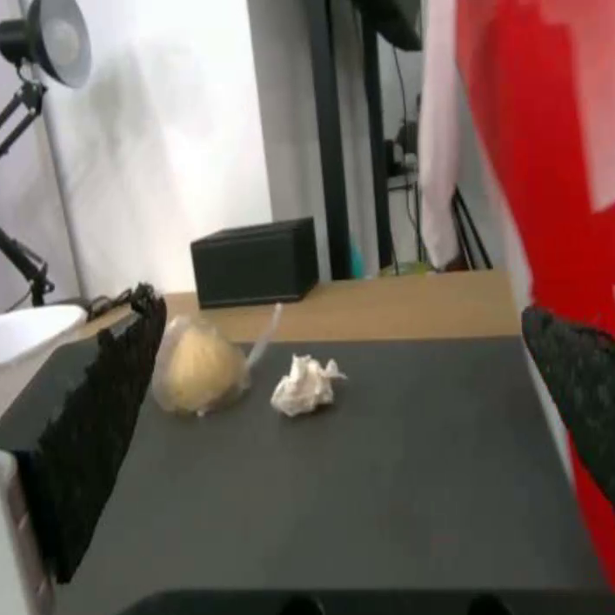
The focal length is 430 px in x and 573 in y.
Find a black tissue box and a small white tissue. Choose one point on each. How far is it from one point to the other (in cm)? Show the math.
Black tissue box: pixel (263, 264), depth ~ 71.3 cm
Small white tissue: pixel (304, 390), depth ~ 38.7 cm
Offset in the image plane ~ 13.4 cm
Depth offset = 71.3 - 38.7 = 32.6 cm
Straight-line distance = sqrt(offset in the image plane**2 + depth offset**2) = sqrt(13.4**2 + 32.6**2) = 35.2 cm
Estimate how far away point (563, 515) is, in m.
0.27
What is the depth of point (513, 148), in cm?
18.4
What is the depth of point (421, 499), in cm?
29.9
